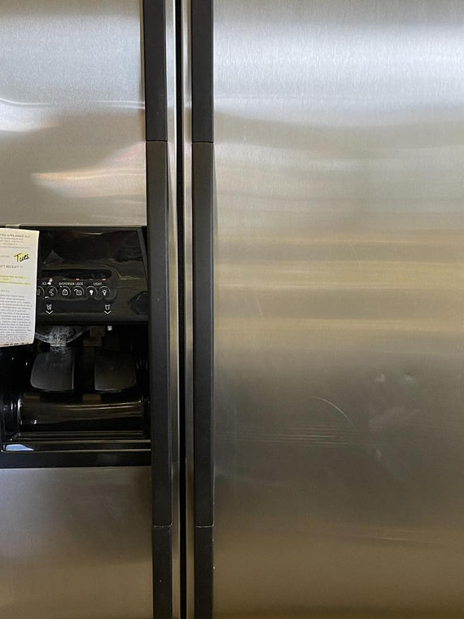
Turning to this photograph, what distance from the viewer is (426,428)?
4.64 feet

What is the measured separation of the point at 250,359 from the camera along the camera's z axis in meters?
1.37

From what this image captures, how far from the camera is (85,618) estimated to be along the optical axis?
4.63ft

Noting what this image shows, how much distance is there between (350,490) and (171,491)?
32 cm

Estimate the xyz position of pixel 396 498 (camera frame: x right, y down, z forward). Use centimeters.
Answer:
(30, 34, 143)

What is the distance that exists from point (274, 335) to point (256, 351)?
4 centimetres

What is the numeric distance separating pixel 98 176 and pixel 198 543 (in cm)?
65

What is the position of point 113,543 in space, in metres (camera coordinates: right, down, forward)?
(-0.21, 0.42, 1.40)

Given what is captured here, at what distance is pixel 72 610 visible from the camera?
1408 mm

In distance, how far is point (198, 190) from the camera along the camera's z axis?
1.30 m

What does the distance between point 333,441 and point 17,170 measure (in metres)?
0.70

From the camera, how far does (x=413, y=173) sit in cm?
136

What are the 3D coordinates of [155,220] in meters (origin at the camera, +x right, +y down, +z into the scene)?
(-0.12, -0.14, 1.30)

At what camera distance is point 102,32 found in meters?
1.28

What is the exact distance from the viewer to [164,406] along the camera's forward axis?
1332mm

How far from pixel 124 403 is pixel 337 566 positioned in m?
0.49

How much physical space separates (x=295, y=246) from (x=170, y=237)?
0.68 feet

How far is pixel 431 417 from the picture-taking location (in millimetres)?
1413
